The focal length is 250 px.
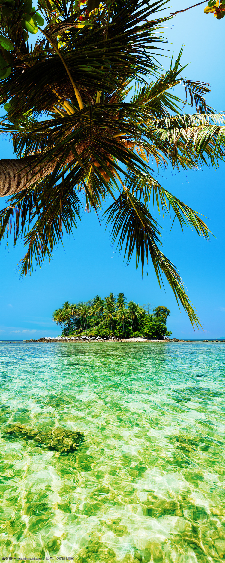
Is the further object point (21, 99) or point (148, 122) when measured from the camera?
point (148, 122)

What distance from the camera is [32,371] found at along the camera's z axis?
6469 mm

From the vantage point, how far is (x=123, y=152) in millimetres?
3002

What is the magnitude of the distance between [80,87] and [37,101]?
507mm

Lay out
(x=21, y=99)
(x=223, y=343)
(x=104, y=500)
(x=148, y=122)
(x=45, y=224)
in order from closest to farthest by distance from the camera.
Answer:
1. (x=104, y=500)
2. (x=21, y=99)
3. (x=148, y=122)
4. (x=45, y=224)
5. (x=223, y=343)

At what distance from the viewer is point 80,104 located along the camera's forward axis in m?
2.99

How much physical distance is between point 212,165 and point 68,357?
857cm

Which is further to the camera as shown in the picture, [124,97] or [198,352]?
[198,352]

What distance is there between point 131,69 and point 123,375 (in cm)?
557

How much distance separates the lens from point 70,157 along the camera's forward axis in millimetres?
3381

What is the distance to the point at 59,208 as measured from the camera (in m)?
2.70

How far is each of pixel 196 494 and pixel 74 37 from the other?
12.3ft

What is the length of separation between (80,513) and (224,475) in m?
1.18

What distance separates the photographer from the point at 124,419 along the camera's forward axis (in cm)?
299

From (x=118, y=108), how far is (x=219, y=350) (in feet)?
59.8

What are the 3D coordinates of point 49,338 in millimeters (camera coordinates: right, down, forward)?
(-13208, 12063, 51875)

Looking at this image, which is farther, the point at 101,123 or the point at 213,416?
the point at 213,416

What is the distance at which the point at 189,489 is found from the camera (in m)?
1.82

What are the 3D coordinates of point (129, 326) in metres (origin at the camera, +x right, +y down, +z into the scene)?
(3.09, 7.97, 43.91)

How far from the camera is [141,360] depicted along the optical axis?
9.03 meters

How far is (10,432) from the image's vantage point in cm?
267

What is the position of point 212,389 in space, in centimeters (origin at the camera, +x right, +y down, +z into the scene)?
(191, 205, 470)

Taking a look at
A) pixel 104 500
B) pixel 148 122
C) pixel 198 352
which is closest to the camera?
pixel 104 500
